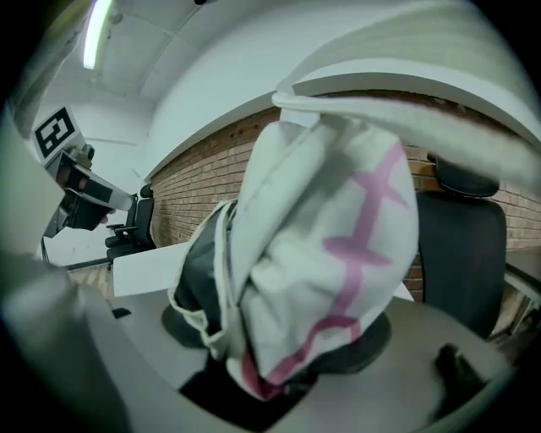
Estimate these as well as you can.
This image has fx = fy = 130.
range delta the spot at pixel [183, 156] minus the spot at pixel [241, 155]:
401 mm
distance camera to the spot at pixel [216, 138]:
831 mm
nearest pick (the spot at pixel [170, 147], the spot at pixel [175, 196]):
The spot at pixel [170, 147]
